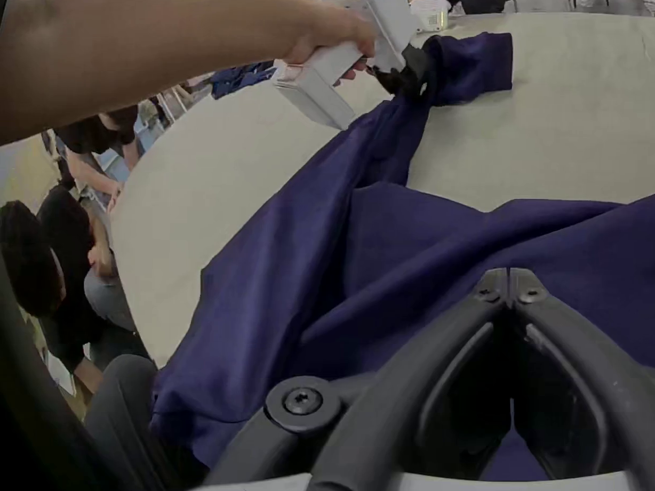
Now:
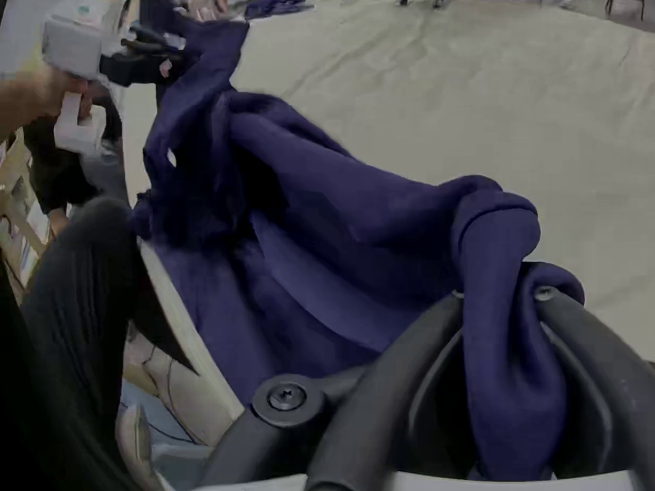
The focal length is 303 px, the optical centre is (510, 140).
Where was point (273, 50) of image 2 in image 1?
[255, 129]
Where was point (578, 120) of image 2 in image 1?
[646, 128]
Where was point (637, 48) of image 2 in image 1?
[646, 35]
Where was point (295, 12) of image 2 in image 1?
[266, 79]
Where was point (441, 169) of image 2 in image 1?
hidden
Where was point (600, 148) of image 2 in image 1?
out of view
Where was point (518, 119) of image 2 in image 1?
[588, 145]
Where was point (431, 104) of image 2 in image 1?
[481, 153]
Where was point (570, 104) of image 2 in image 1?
[628, 113]
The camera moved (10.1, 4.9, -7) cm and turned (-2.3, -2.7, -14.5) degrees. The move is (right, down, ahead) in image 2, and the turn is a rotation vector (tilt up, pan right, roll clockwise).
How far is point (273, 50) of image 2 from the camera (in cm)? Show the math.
Same point in image 1: (255, 129)
Lens distortion: too large to triangulate
Depth by eye ≈ 60.3 cm
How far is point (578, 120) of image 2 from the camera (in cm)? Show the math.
Same point in image 1: (646, 128)
Lens distortion: too large to triangulate
Depth by eye ≈ 44.9 cm
